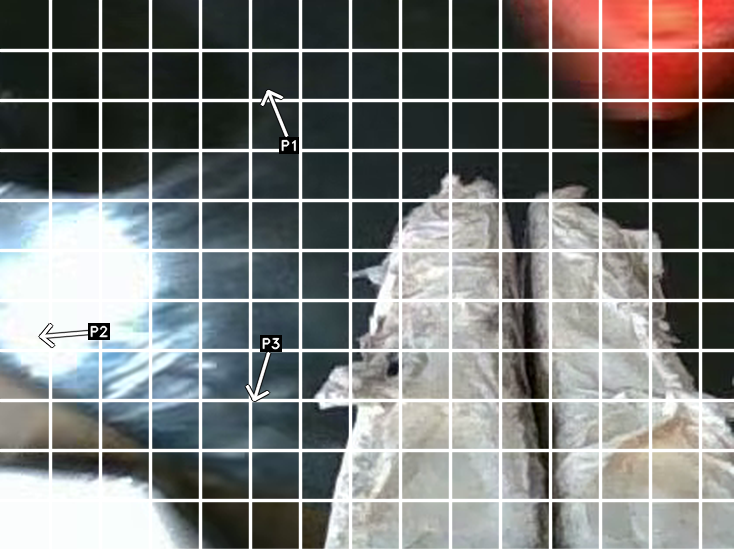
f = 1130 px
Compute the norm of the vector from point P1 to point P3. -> 94 mm
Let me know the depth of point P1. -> 345 mm
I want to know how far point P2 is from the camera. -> 353 mm
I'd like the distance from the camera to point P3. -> 332 mm
